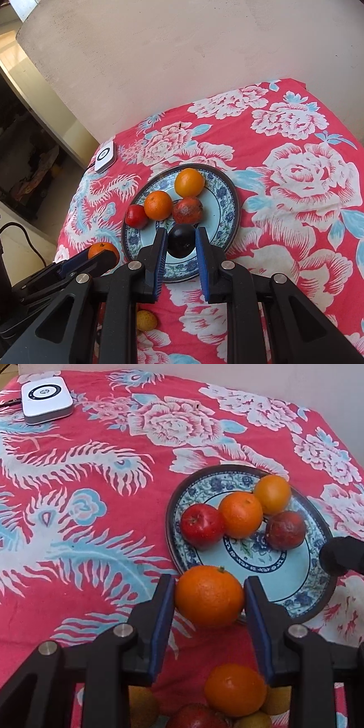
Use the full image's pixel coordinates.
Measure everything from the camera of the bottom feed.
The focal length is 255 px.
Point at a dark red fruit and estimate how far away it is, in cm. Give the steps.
Position in the image: (285, 529)
Edge pixels: (279, 513), (291, 549)
Size in the image = √((291 − 279)² + (549 − 513)²) = 38 px
Physical size ≈ 2.9 cm
Depth = focal length × physical size / size in the image = 255 × 2.9 / 38 = 19.5 cm
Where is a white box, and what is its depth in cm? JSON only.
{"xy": [46, 400], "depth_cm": 22.2}
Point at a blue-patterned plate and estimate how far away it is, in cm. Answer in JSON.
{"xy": [291, 578], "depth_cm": 18.8}
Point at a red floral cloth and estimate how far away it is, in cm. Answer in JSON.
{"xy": [23, 499], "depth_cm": 16.4}
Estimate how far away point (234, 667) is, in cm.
12.0
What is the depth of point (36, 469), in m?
0.18
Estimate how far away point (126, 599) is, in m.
0.15
